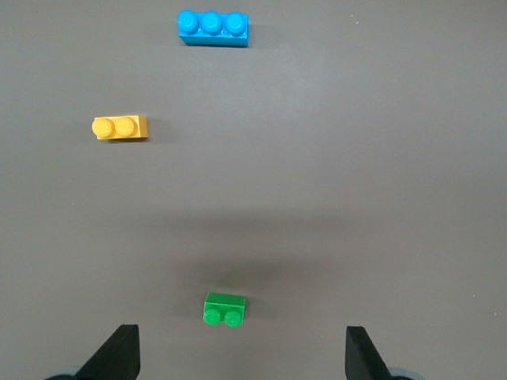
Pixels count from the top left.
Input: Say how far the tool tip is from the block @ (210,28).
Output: About 16.7 inches
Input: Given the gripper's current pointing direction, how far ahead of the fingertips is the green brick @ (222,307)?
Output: About 14.9 inches
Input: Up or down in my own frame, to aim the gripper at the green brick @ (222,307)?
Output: Down
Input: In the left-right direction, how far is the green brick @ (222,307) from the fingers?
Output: 2.4 inches to the left
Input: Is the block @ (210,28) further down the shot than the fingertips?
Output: No
